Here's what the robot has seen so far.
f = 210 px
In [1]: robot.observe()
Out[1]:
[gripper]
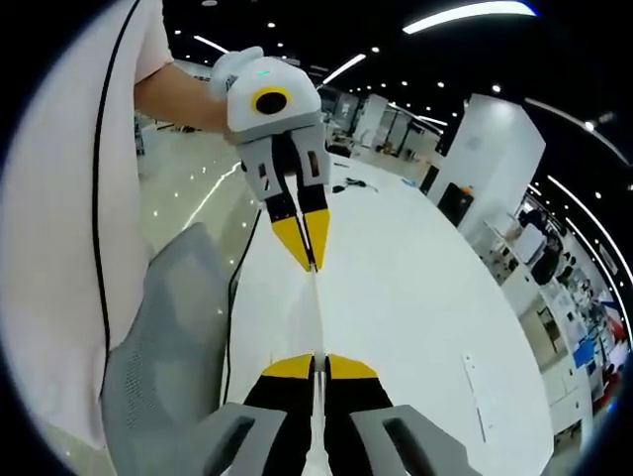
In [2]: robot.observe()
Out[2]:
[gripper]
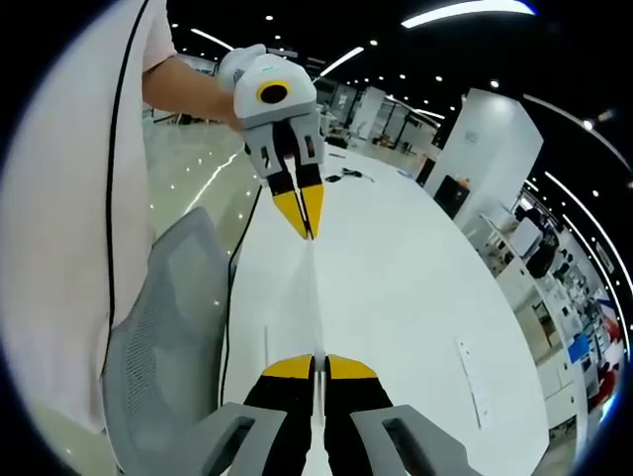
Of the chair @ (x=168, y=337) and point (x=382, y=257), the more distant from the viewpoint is point (x=382, y=257).
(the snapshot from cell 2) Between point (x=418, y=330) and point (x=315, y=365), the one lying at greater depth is point (x=418, y=330).
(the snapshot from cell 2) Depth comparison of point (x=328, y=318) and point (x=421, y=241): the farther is point (x=421, y=241).
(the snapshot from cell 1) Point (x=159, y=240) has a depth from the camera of 1.6 metres.
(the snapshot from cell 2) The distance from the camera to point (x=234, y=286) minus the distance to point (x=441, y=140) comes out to -2.3 metres.
